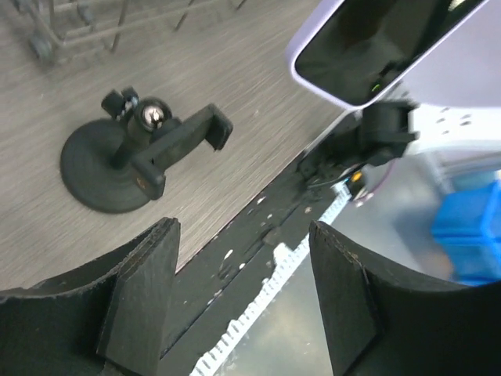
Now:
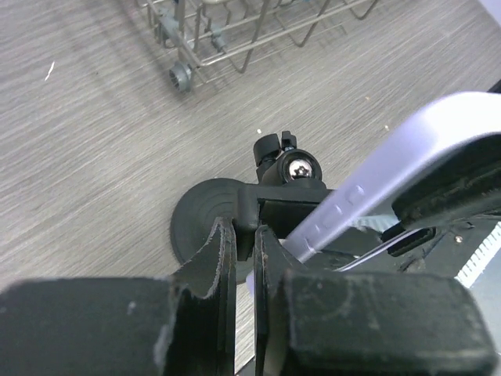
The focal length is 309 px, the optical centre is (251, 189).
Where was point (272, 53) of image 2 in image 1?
[148, 32]
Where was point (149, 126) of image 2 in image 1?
[5, 98]
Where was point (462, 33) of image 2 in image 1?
hidden
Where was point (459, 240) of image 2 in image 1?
[308, 209]
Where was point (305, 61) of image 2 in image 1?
[183, 42]
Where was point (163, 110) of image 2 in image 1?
[23, 80]
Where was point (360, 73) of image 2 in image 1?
[236, 59]
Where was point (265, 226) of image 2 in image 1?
moved
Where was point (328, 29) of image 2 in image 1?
[207, 13]
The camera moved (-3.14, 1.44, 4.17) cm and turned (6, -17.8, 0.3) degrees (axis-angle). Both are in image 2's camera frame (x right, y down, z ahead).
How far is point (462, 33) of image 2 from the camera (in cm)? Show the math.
Match in image 1: hidden, so can't triangulate
Depth by eye ≈ 51.5 cm
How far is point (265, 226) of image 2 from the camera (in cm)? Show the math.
Match in image 1: it moved, so can't triangulate
Depth by eye ≈ 13.2 cm
